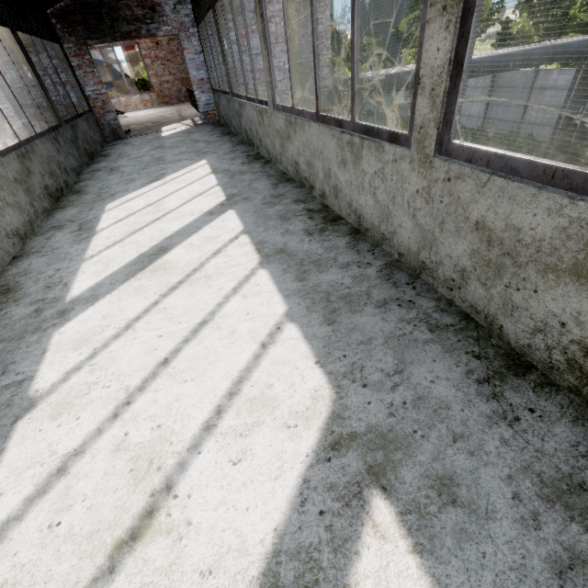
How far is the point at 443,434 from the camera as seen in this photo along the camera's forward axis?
4.18 ft

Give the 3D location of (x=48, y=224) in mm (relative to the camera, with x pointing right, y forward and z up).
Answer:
(-3257, 3896, 919)

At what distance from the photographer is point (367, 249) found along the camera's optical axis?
2506mm

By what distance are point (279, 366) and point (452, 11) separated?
1.89 meters

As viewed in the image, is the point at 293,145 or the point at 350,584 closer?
the point at 350,584

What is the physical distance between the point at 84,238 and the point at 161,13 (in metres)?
8.18

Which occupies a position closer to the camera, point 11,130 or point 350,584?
point 350,584

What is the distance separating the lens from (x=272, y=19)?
8641mm

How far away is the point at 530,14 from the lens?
22062 millimetres

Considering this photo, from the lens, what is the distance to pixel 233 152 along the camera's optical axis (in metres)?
5.86

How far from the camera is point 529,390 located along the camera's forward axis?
1.38m

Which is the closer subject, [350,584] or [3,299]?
[350,584]

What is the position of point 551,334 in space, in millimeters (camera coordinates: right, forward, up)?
(1184, 1351, -188)

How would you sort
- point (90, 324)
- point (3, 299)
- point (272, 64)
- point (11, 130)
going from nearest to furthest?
point (90, 324) → point (3, 299) → point (272, 64) → point (11, 130)

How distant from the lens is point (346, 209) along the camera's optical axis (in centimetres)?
291

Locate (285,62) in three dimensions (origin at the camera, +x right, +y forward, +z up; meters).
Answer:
(-0.28, 9.34, 7.34)

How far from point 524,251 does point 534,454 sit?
86 cm

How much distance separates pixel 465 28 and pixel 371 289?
4.62 feet

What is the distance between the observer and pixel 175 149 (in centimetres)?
685

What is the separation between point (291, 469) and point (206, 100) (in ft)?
35.4

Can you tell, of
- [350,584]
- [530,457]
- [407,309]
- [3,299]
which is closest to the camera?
[350,584]

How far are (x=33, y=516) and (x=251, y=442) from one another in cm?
92

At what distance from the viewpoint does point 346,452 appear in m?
1.26
